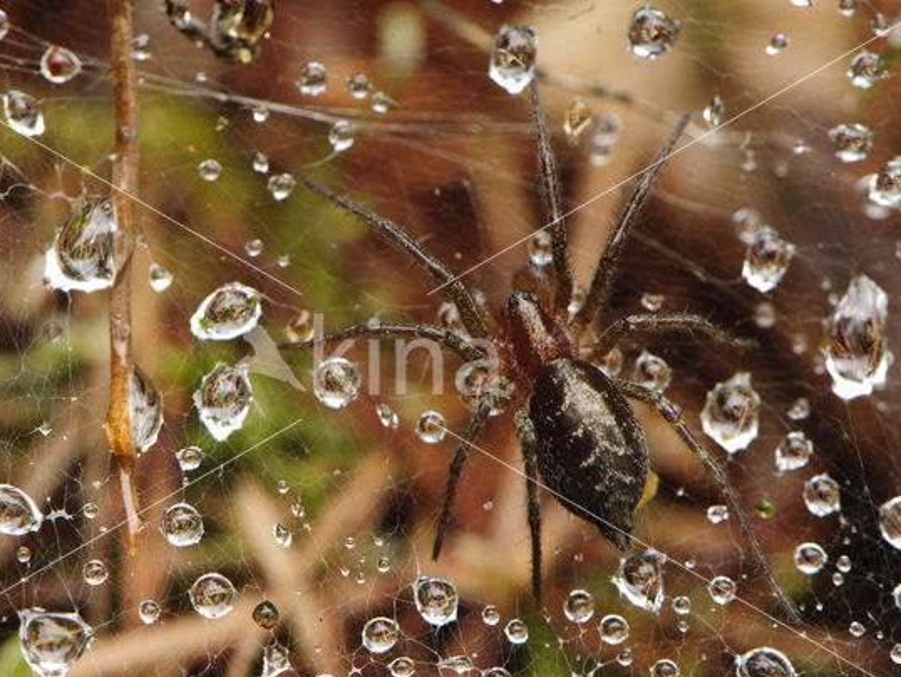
the spider at x=561, y=372 depth from viewpoint - 30 millimetres.
the water droplet at x=858, y=341 distance from viewpoint - 32 millimetres.
pixel x=526, y=84 depth (from camera) - 34 millimetres.
lens-to-pixel x=32, y=161 distance - 32 millimetres.
pixel x=525, y=71 distance from lens - 33 millimetres.
measured depth of pixel x=503, y=285 - 35 millimetres.
